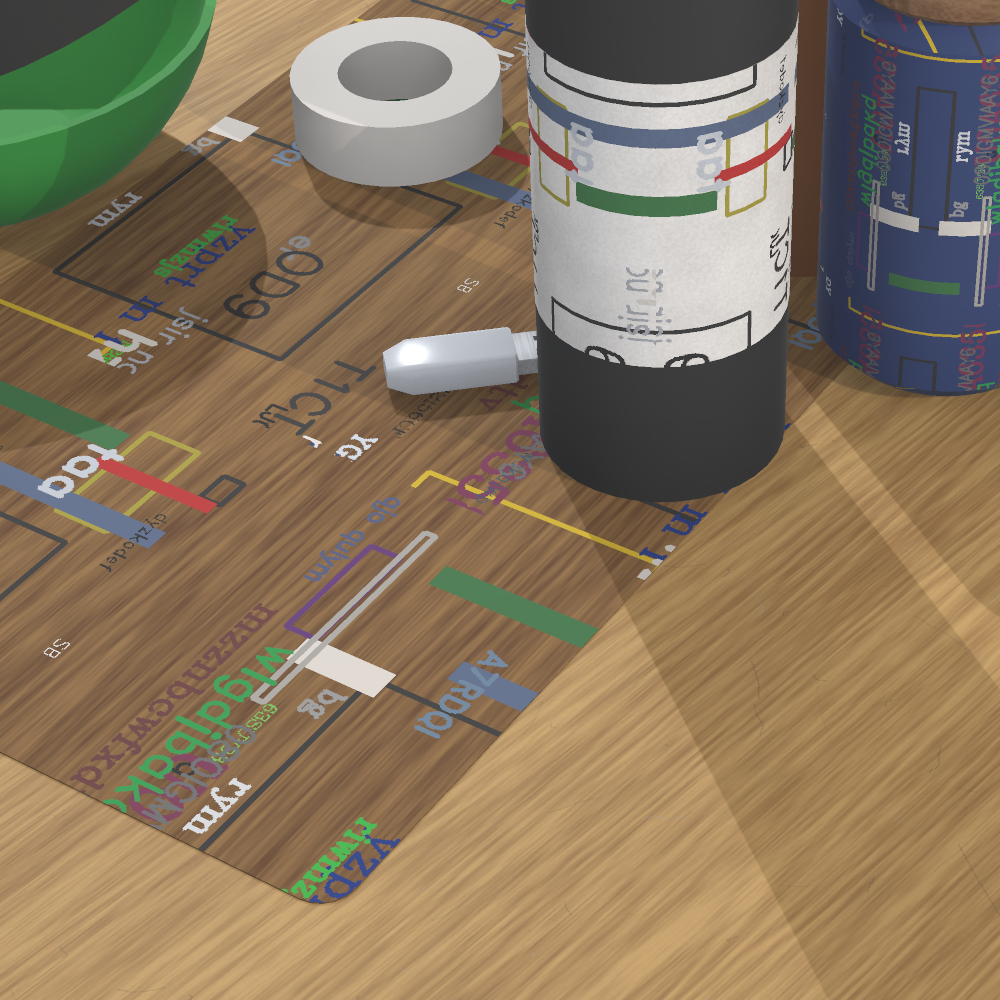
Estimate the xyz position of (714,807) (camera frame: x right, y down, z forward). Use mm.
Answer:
(45, 65, 619)

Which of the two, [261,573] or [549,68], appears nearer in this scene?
[549,68]

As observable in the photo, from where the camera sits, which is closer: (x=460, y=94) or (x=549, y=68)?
(x=549, y=68)

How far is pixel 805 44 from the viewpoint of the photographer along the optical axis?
0.721 meters

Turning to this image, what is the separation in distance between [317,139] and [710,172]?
195 mm

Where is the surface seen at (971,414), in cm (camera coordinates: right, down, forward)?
(11.5, -2.1, 71.9)

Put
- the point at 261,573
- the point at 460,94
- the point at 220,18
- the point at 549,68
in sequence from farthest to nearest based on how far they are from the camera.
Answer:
1. the point at 220,18
2. the point at 460,94
3. the point at 261,573
4. the point at 549,68

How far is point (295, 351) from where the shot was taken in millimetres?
748

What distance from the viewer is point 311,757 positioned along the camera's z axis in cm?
63.4

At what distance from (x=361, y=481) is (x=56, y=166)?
0.124 metres

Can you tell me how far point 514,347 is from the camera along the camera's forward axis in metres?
0.732

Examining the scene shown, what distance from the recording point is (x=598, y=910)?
597 millimetres

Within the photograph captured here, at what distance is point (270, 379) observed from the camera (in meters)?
0.739

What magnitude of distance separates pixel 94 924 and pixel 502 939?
0.274ft

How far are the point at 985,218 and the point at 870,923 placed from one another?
0.593 ft

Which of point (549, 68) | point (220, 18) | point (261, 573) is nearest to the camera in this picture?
point (549, 68)

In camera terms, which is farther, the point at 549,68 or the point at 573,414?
the point at 573,414

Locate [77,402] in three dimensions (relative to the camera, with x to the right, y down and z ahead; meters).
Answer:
(-0.106, -0.024, 0.735)

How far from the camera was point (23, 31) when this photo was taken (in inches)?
21.41

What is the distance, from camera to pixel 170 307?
76.5cm

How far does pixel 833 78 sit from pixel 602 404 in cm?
9.4

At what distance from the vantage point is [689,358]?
0.670 meters

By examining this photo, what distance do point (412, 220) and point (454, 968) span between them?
267 mm
